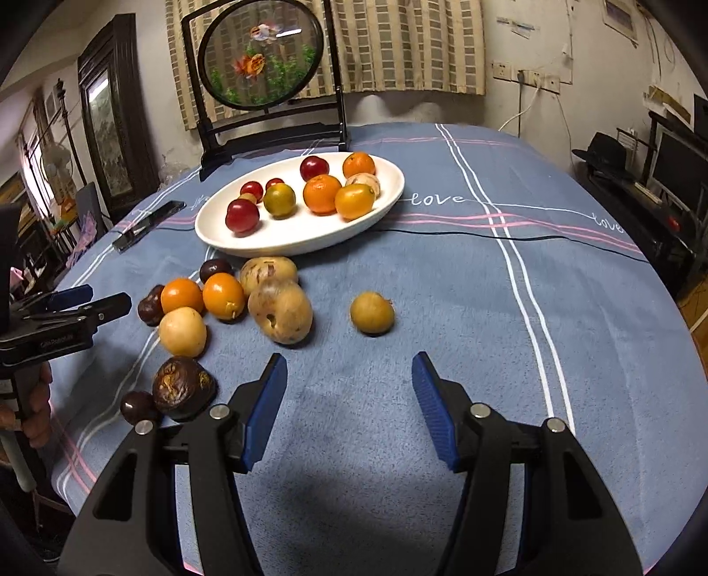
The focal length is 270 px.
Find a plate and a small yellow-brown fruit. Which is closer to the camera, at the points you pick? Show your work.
Plate: pixel (266, 248), depth ≈ 21.5 cm
Small yellow-brown fruit: pixel (371, 313), depth ≈ 16.8 cm
Compare the depths: 16.8 < 21.5
Closer to the camera: small yellow-brown fruit
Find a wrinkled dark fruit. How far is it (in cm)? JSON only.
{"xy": [182, 395], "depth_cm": 13.2}
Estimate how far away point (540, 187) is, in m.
0.301
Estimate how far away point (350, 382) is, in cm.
15.4
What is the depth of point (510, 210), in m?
0.261
